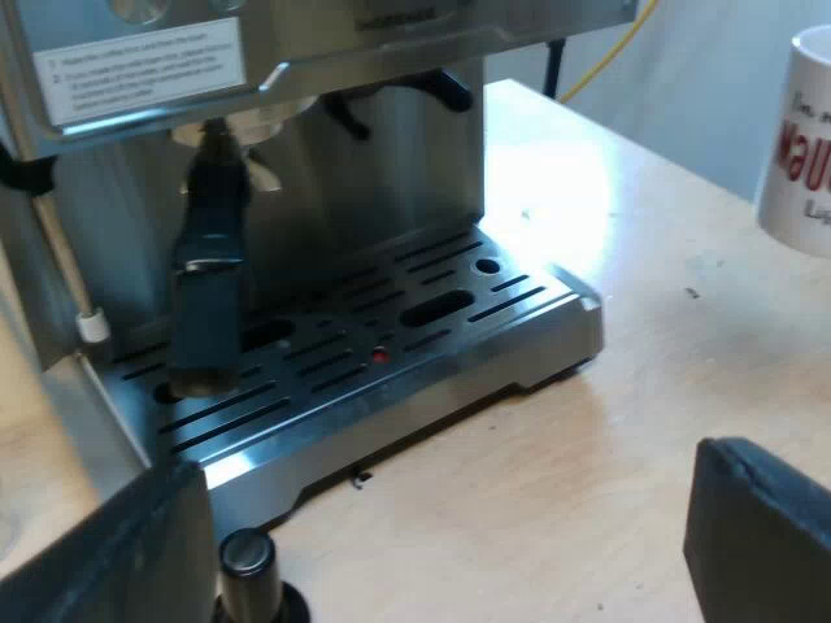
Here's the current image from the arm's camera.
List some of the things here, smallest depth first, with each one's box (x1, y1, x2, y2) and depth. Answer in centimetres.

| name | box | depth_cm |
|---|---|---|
| black metal coffee tamper | [214, 530, 310, 623] | 32.8 |
| white mug | [757, 25, 831, 257] | 41.0 |
| silver espresso machine | [0, 0, 636, 536] | 45.8 |

